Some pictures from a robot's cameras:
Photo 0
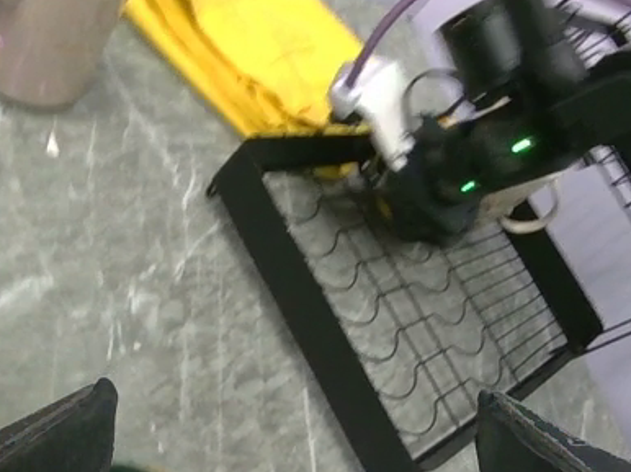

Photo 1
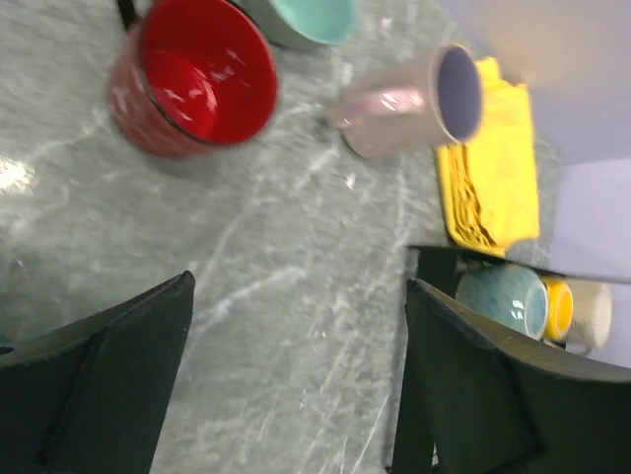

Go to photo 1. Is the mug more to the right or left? left
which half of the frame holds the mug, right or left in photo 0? left
